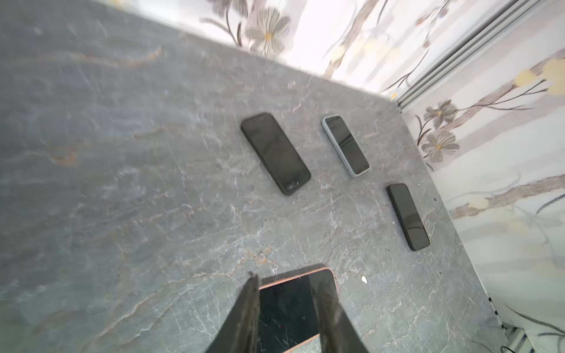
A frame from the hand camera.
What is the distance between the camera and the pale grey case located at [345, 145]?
0.465 m
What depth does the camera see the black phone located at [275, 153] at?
0.357 m
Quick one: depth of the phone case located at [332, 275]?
0.323 m
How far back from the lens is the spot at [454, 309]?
0.435 m
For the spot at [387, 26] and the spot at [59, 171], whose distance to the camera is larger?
The spot at [387, 26]
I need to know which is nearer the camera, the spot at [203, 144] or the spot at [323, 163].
The spot at [203, 144]
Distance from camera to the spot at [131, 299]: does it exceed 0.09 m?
Yes
